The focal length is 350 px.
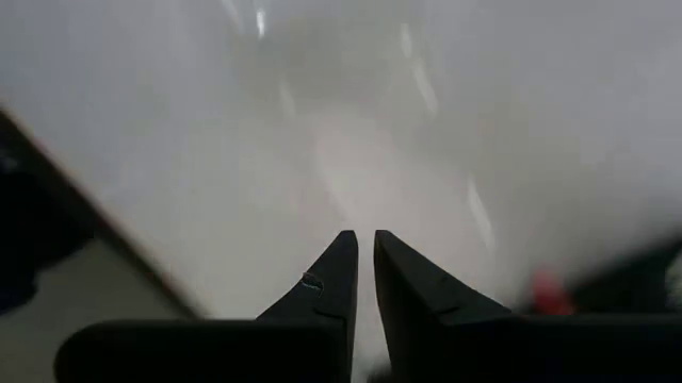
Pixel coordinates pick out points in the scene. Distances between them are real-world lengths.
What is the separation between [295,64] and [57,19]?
15.8 centimetres

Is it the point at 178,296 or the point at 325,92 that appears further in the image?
the point at 178,296

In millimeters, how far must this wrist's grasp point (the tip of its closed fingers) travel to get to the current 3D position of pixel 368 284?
234

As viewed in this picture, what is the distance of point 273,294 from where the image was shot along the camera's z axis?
1.084ft

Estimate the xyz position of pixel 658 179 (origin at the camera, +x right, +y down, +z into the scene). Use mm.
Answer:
(282, -12, 304)

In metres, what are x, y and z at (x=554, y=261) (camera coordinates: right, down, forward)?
(0.208, 0.067, 0.334)

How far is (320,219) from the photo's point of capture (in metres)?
0.300

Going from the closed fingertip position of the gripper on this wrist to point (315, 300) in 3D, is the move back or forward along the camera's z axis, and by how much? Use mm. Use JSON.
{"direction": "back", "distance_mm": 45}

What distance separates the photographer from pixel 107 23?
0.754 feet

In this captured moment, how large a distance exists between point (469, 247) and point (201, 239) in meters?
0.241

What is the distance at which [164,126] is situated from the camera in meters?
0.260

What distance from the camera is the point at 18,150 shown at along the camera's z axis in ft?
0.853

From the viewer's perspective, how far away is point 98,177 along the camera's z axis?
0.273m

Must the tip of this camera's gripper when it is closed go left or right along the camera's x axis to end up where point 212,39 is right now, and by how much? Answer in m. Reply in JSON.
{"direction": "left", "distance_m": 0.098}

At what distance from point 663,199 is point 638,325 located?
381mm

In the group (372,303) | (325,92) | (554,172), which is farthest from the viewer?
(372,303)

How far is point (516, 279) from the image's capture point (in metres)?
0.339

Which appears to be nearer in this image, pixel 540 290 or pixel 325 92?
pixel 325 92

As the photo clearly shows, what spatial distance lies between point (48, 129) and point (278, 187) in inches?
6.89

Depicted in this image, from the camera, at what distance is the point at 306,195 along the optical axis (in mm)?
290

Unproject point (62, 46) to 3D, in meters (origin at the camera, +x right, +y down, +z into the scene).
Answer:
(-0.189, -0.100, 0.233)

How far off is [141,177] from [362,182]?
0.584 feet

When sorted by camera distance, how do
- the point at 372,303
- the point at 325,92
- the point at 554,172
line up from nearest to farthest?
1. the point at 325,92
2. the point at 554,172
3. the point at 372,303

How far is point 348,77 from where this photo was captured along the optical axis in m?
0.253

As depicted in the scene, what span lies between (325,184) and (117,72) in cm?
17.1

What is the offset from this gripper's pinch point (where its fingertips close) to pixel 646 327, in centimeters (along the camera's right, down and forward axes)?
(2.2, -0.4, -7.3)

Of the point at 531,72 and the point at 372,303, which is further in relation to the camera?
the point at 372,303
